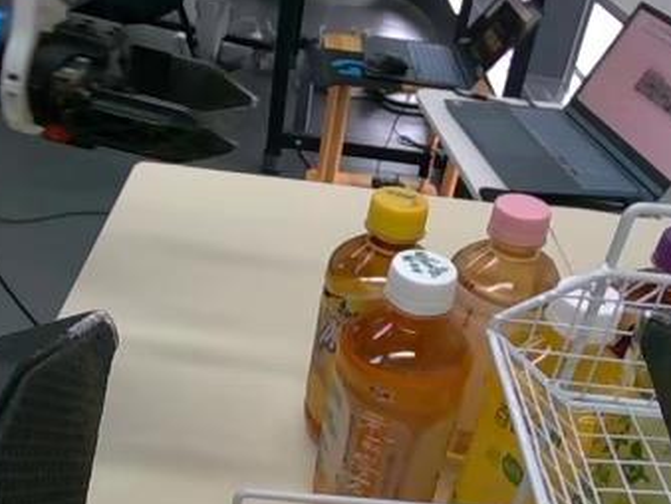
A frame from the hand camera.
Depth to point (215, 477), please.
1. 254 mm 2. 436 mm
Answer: 2
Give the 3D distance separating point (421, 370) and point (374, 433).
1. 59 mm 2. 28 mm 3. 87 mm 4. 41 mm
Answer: 4
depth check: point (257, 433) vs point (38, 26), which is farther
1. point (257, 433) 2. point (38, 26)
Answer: 1
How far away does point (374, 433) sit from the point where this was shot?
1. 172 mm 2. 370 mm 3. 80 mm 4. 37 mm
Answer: 2
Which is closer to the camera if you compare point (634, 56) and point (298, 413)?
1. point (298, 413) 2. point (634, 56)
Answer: 1
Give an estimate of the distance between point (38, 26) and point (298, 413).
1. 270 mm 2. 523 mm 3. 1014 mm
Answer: 1
